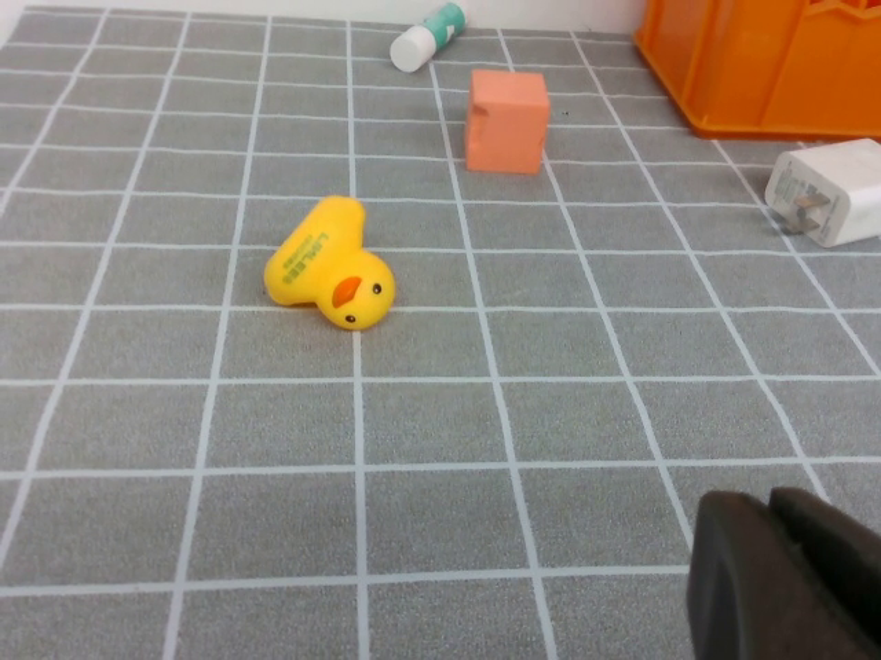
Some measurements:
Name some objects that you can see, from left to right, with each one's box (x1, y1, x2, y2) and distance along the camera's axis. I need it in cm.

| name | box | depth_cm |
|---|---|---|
| yellow rubber duck | [264, 195, 395, 330] | 29.2 |
| white and green bottle | [390, 0, 467, 73] | 49.4 |
| orange block | [465, 70, 551, 175] | 39.7 |
| orange bin | [635, 0, 881, 139] | 44.1 |

